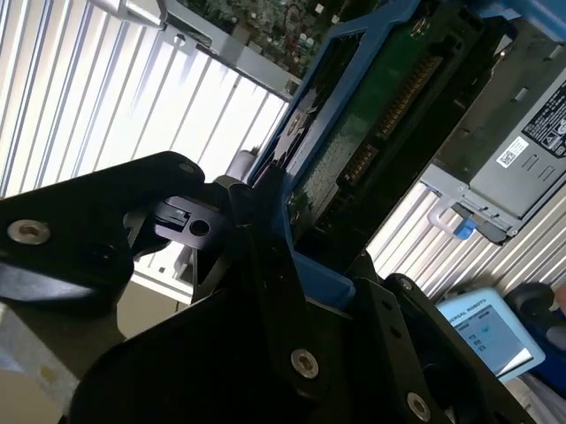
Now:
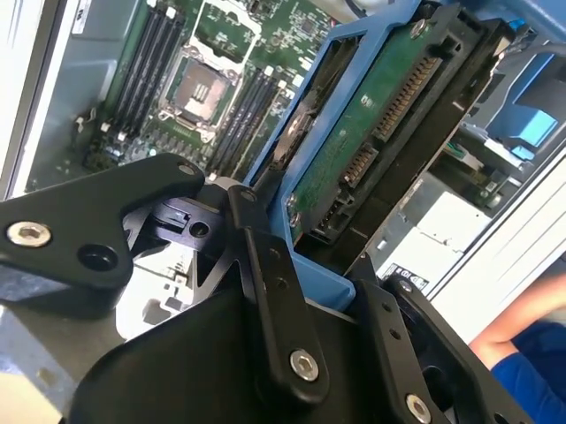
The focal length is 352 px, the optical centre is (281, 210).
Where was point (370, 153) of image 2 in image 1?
moved
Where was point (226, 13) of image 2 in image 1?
out of view
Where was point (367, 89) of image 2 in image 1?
moved
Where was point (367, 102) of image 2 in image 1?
moved
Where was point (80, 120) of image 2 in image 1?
out of view
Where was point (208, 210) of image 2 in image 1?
moved
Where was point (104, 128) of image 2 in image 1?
out of view
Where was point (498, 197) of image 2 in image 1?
out of view
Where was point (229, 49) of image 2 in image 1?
out of view
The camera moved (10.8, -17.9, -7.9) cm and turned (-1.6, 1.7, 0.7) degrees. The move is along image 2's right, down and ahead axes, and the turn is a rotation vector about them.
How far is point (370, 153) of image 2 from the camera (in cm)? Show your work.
In image 1: it moved, so can't triangulate
Depth ≈ 11.1 cm
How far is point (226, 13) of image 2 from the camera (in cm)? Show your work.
In image 1: out of view, so can't triangulate
Depth ≈ 38.7 cm
